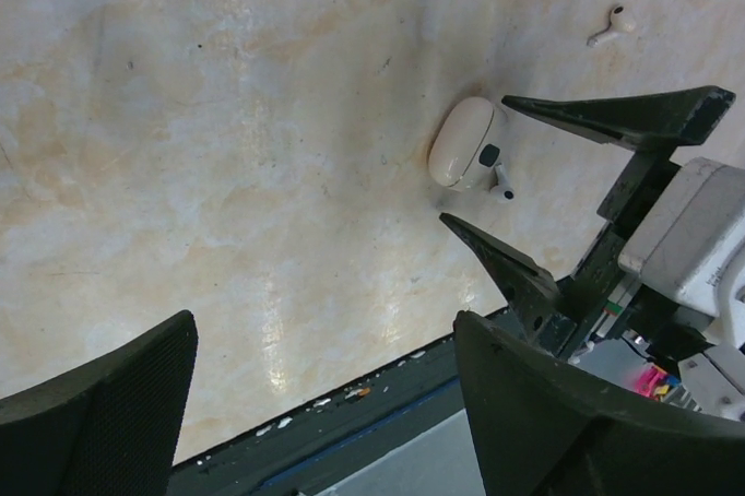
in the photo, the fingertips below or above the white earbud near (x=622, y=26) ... below
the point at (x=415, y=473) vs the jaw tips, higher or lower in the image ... lower
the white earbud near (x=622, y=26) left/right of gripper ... right
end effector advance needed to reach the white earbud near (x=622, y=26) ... 0.237 metres
